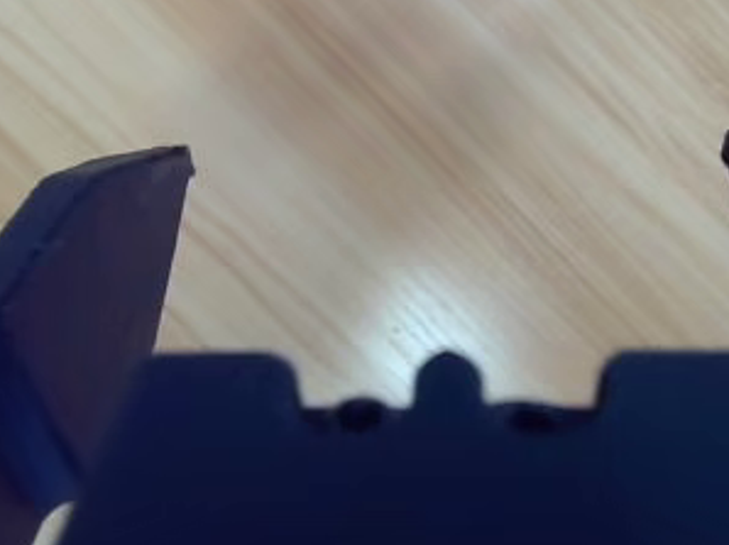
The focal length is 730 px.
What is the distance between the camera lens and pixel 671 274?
0.291m

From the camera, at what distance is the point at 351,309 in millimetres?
291

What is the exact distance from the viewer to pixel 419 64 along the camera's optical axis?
0.282m

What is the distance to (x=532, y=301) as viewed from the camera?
291 mm

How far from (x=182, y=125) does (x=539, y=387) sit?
17.4 cm

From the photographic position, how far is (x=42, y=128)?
0.927 feet

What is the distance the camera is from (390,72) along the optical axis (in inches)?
11.10

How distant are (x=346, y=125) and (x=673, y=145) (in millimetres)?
135

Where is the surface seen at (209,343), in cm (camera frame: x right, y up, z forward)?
(-5.9, -2.6, 29.2)

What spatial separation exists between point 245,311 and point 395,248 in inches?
2.44

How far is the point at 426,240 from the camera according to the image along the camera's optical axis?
0.288 m

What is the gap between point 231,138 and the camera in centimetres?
28.4

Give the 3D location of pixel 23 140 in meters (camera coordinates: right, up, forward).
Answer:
(-0.127, 0.050, 0.283)

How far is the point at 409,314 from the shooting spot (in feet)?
0.954

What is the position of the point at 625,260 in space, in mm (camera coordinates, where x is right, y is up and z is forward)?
(107, 4, 290)

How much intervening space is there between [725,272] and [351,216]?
15.7cm

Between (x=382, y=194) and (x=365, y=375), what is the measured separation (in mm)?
71

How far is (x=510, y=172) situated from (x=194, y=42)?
133mm
